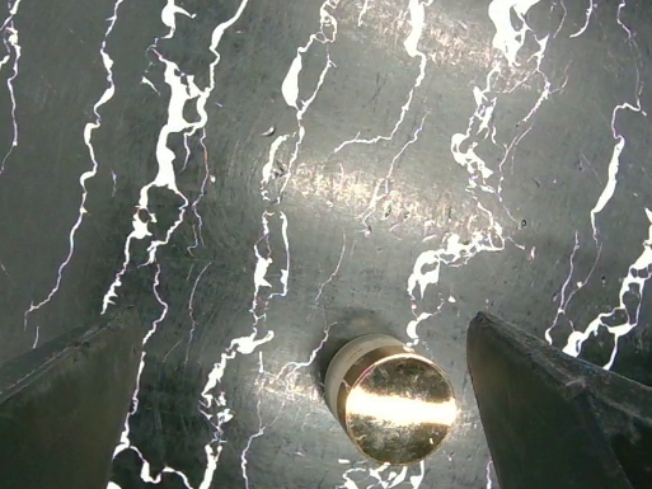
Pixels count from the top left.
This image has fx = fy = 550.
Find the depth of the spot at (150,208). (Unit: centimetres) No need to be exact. 28 centimetres from the camera.
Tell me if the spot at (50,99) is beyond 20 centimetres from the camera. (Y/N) Y.
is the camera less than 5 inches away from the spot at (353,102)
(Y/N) N.
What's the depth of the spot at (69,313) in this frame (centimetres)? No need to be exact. It's roughly 27 centimetres from the lens.
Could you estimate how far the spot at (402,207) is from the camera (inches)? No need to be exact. About 12 inches.
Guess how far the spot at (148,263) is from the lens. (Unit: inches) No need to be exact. The spot at (148,263) sits about 11 inches away.
